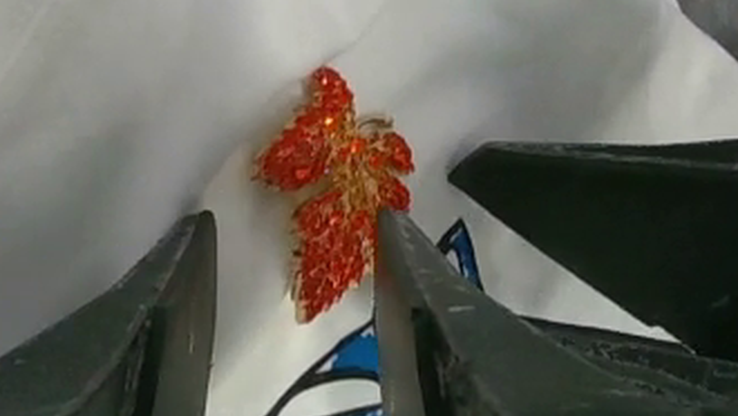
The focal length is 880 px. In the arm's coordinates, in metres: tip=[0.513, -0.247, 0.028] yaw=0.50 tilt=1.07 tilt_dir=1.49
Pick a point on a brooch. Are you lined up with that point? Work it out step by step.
Brooch: pixel (336, 155)
Spot straight below the gripper: (252, 226)
Gap right in the picture ~ 0.018 m
Gap up in the picture ~ 0.012 m
Picture right, in the arm's axes = (cos(yaw), sin(yaw)) = (cos(0.50), sin(0.50)) = (0.878, 0.479)
Picture up, in the arm's axes = (-sin(yaw), cos(yaw)) = (-0.479, 0.878)
Move = gap right * picture right + gap up * picture up = 0.018 * (0.878, 0.479) + 0.012 * (-0.479, 0.878) = (0.010, 0.019) m
Goal = tip + move = (0.513, -0.247) + (0.010, 0.019) = (0.523, -0.228) m
Distance to move = sqrt(0.010**2 + 0.019**2) = 0.021 m
Lined up (within 0.02 m)? 0.021 >= 0.02, so no
